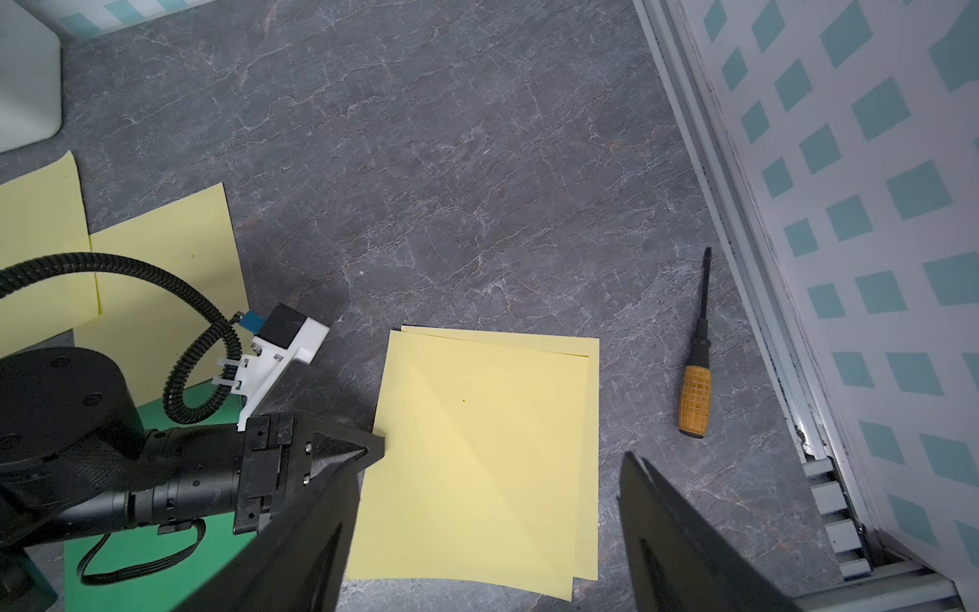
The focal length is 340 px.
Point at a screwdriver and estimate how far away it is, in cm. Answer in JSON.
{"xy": [695, 393], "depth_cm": 29.6}
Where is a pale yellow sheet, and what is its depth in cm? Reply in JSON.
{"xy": [148, 326], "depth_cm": 35.9}
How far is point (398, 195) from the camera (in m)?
0.36
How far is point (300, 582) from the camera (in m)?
0.07
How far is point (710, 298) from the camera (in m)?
0.33
